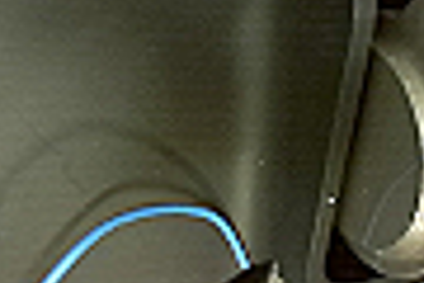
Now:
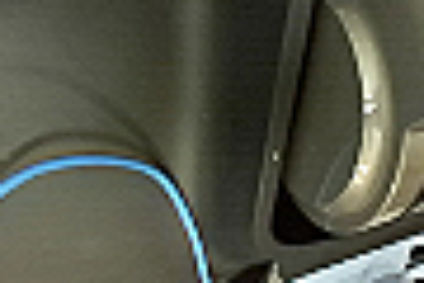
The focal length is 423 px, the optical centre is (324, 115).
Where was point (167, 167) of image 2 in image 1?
[225, 211]
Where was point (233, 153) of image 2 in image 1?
[288, 197]
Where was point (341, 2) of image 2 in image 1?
[397, 54]
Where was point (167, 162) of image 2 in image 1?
[226, 207]
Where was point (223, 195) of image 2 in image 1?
[279, 238]
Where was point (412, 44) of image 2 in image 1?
out of view
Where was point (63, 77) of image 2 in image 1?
[135, 132]
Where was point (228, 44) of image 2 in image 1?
[285, 95]
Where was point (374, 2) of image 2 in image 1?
out of view
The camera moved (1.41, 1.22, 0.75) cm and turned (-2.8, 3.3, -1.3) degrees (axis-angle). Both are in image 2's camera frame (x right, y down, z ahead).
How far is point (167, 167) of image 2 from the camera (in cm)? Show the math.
In image 1: (225, 211)
Lens distortion: small
Corrected for the turn = (225, 211) rotated by (2.8, -3.3, 1.3) degrees = (198, 188)
Disparity in x = 198 − 167 = 31 px
Pixels from centre = 198 − 324 = -126 px
Depth = (focal length × move right − pixels from centre × move ahead) ÷ disparity = (423 × 1.41 − (-126) × 0.75) ÷ 31 = (596.43 − (-94.5)) ÷ 31 = 690.93 ÷ 31 = 22.3 cm
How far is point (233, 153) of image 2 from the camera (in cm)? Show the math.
In image 1: (288, 197)
Lens distortion: small
Corrected for the turn = (288, 197) rotated by (2.8, -3.3, 1.3) degrees = (262, 175)
Disparity in x = 262 − 233 = 29 px
Pixels from centre = 262 − 324 = -62 px
Depth = (focal length × move right − pixels from centre × move ahead) ÷ disparity = (423 × 1.41 − (-62) × 0.75) ÷ 29 = (596.43 − (-46.5)) ÷ 29 = 642.93 ÷ 29 = 22.2 cm
